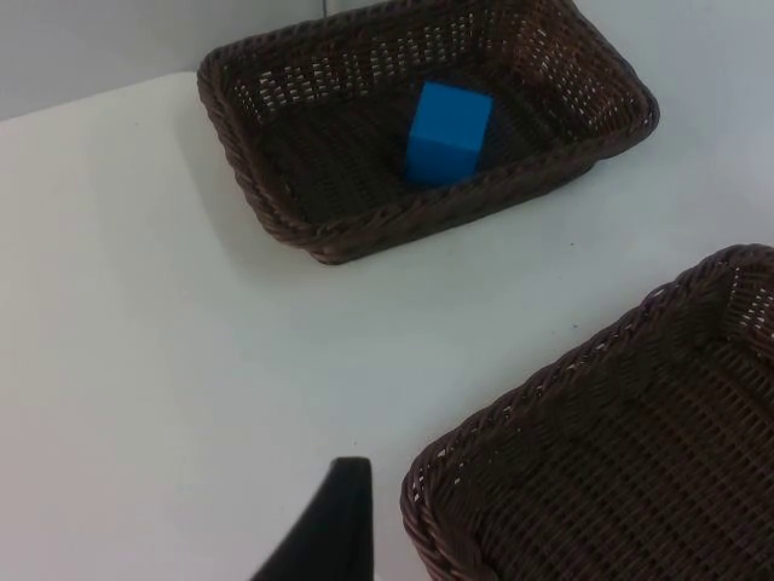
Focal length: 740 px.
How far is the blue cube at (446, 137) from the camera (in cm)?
50.4
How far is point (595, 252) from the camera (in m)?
0.540
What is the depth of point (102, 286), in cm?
50.9
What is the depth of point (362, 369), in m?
0.482
